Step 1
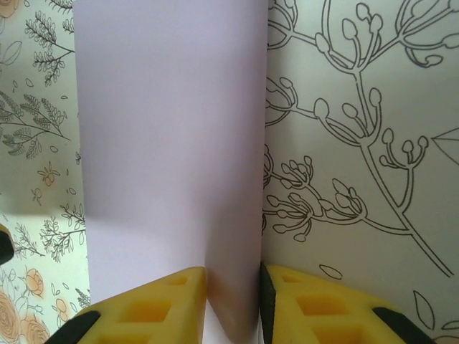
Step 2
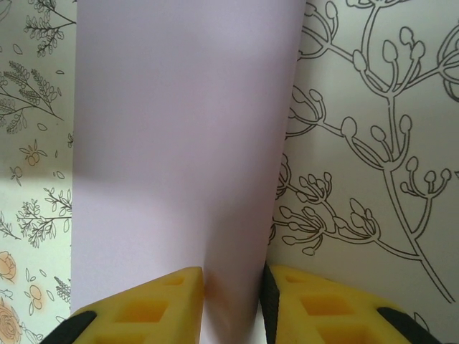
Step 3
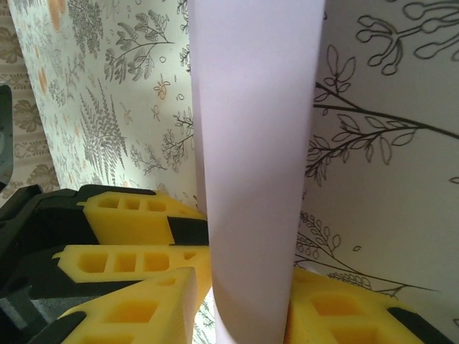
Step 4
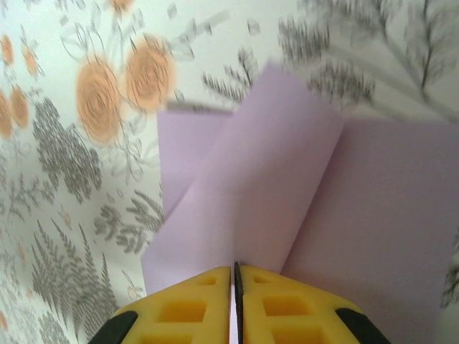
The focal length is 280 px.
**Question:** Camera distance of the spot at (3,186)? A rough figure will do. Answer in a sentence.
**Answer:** Relative to the camera, the spot at (3,186) sits at a depth of 26 centimetres.

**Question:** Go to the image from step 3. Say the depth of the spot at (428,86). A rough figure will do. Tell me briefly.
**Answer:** The camera depth at the spot at (428,86) is 6 centimetres.

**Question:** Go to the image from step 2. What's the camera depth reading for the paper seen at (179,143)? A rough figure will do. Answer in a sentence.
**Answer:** Relative to the camera, the paper seen at (179,143) sits at a depth of 10 centimetres.

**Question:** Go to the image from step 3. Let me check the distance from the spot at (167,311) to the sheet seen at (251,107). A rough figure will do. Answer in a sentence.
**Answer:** The real-world distance between the spot at (167,311) and the sheet seen at (251,107) is approximately 5 centimetres.

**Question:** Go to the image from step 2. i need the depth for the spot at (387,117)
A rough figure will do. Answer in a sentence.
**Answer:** The distance between the lens and the spot at (387,117) is 7 centimetres.

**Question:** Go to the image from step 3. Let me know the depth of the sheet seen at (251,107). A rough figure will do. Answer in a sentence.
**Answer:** The distance from the camera to the sheet seen at (251,107) is 5 centimetres.

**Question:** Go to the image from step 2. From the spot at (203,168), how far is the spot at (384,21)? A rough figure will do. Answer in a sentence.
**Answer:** Measured in 3D, the distance from the spot at (203,168) to the spot at (384,21) is 7 centimetres.

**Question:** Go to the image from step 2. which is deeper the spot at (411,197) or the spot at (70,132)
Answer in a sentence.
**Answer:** Of the spot at (411,197) and the spot at (70,132), the more remote from the camera is the spot at (70,132).

